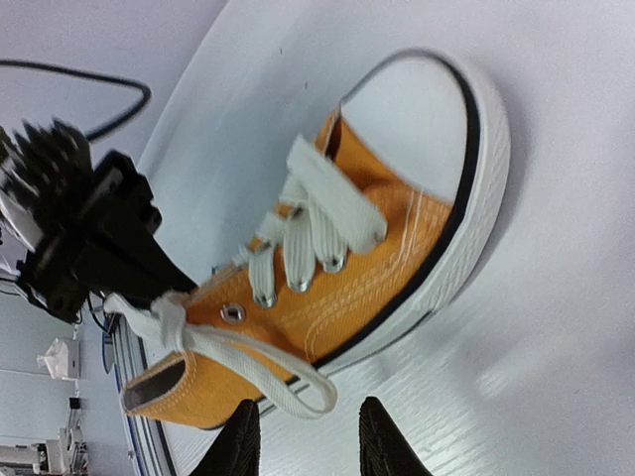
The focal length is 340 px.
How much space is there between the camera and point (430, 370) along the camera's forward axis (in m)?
0.124

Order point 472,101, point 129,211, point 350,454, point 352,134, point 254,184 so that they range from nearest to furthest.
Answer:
point 472,101
point 352,134
point 350,454
point 129,211
point 254,184

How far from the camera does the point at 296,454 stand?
16.2 centimetres

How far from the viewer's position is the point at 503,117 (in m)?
0.097

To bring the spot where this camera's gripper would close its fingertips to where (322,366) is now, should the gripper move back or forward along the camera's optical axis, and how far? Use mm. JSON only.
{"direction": "forward", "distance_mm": 36}

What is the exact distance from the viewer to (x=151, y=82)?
47.5cm

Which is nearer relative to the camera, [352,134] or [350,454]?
[352,134]

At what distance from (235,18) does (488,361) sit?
1.477 feet

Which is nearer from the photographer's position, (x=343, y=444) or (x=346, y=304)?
(x=346, y=304)

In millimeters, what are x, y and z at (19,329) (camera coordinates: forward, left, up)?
(1076, 1267, -396)

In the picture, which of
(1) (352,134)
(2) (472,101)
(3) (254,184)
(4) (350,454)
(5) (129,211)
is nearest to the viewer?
(2) (472,101)

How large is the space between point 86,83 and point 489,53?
0.554m

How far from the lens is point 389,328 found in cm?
11.7

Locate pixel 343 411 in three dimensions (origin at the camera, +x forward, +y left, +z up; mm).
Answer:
(148, -16, -82)

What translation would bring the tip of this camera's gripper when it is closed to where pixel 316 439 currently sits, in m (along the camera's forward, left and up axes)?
(0.062, -0.001, -0.052)

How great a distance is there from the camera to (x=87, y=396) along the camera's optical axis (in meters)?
0.559

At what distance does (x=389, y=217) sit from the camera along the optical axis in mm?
106

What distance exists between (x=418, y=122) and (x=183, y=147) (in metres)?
0.341

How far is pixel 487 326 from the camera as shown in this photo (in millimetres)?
111

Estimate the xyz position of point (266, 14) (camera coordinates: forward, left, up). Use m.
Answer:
(0.306, 0.046, 0.237)

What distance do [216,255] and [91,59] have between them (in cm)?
41.8

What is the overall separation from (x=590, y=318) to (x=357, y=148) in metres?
0.101

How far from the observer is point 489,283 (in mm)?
115

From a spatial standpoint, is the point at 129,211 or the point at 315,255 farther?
the point at 129,211

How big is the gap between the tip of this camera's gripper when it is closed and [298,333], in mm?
39

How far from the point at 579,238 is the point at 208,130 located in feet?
1.077

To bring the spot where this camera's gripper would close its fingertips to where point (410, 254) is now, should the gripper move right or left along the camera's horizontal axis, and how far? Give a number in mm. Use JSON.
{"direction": "right", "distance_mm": 30}
